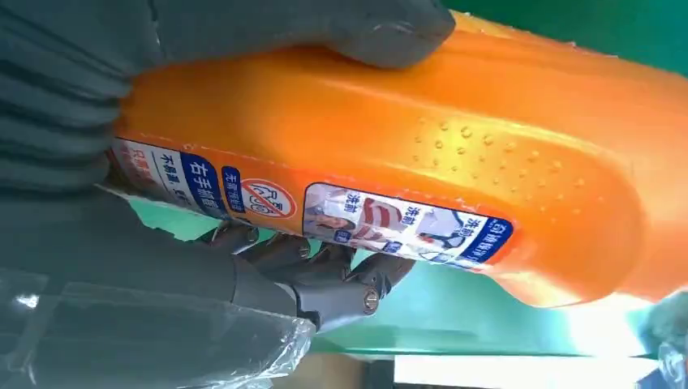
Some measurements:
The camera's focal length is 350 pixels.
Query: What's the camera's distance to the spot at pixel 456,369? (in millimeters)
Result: The spot at pixel 456,369 sits about 654 millimeters away.
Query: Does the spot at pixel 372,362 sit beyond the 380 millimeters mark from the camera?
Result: yep
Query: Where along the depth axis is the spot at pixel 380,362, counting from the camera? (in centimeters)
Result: Roughly 84.9 centimeters from the viewpoint.
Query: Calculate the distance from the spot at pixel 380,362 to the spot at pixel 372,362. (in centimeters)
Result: 2.0 centimeters or so.
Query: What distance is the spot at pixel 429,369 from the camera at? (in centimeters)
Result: Somewhere near 67.2 centimeters.
